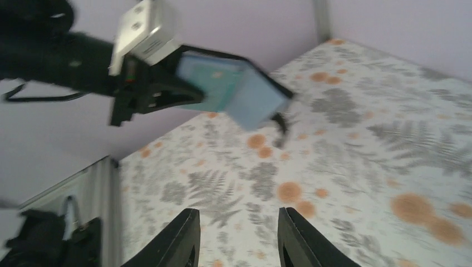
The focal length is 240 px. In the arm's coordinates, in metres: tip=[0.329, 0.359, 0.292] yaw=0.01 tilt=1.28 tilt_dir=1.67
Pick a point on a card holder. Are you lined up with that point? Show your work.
Card holder: at (239, 92)
Where the gripper would land, going straight down: below the image
Error right in the image ≈ -0.025 m
Error up in the image ≈ 0.204 m
Image right, in the arm's axes = (cos(yaw), sin(yaw)) = (cos(0.01), sin(0.01)) = (1.000, 0.010)
Image up, in the arm's axes = (-sin(yaw), cos(yaw)) = (-0.010, 1.000)
Move = error right · image right + error up · image up = -0.025 · (1.000, 0.010) + 0.204 · (-0.010, 1.000) = (-0.027, 0.204) m
New position = tip + move = (0.329, 0.359) + (-0.027, 0.204) = (0.302, 0.563) m
Length of the move = √((-0.027)² + 0.204²) = 0.206 m
Lined up (within 0.02 m)? 0.206 ≥ 0.02, so no
